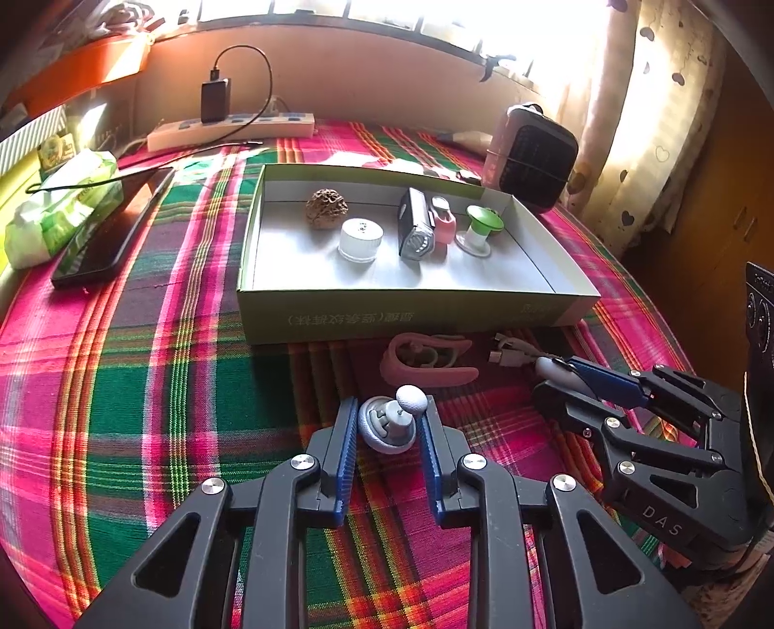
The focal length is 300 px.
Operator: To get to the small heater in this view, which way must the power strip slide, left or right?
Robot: right
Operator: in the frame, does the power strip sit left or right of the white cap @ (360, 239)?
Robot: left
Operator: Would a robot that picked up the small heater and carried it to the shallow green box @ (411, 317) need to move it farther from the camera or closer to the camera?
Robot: closer
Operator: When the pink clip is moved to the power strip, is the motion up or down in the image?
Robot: up
